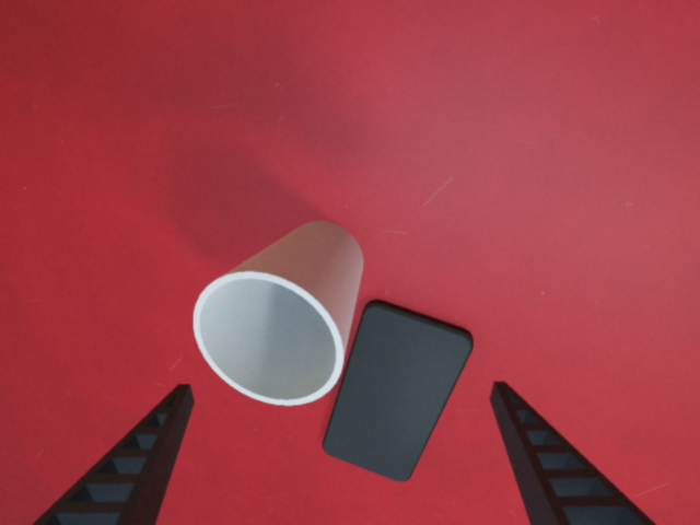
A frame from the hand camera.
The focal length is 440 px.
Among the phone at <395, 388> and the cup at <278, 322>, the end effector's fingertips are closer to the cup.
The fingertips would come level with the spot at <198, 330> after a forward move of 2.3 inches.
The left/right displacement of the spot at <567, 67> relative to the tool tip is 3.9 inches to the right.
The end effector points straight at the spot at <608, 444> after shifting 6.5 inches to the right and 5.2 inches down.
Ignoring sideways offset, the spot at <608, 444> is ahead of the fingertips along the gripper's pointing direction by 3.1 inches.
